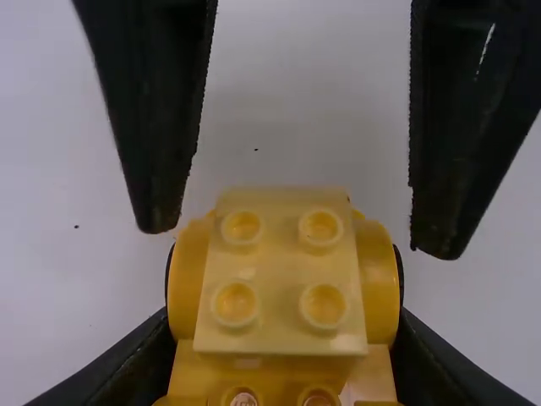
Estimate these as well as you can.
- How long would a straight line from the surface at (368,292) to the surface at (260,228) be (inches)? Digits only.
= 1.1
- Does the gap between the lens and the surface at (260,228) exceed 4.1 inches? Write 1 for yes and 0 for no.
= 0
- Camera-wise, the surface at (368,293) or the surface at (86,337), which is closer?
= surface at (368,293)
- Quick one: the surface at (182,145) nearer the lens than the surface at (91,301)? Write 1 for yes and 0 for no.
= 1
